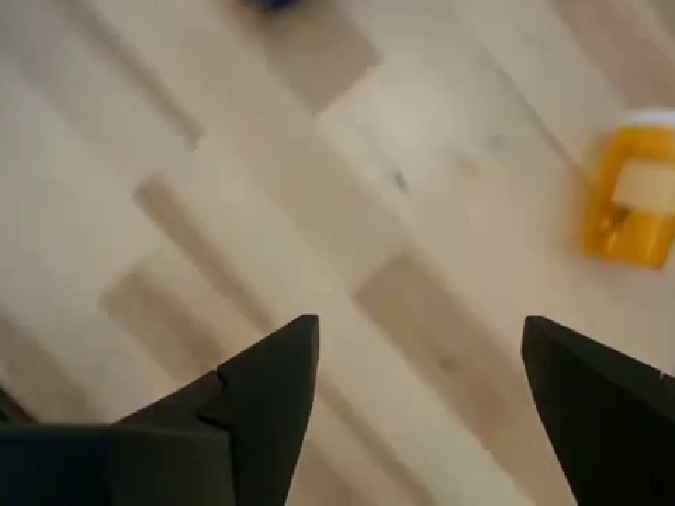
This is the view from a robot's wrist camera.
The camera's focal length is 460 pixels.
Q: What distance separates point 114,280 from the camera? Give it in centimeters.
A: 21.6 centimeters
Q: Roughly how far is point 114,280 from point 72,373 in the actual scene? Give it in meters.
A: 0.045 meters
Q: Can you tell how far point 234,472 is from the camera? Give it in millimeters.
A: 61 millimeters
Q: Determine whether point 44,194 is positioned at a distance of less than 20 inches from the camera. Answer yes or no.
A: yes
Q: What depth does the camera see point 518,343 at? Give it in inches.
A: 8.8 inches
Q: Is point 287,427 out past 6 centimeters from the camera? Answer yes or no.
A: yes
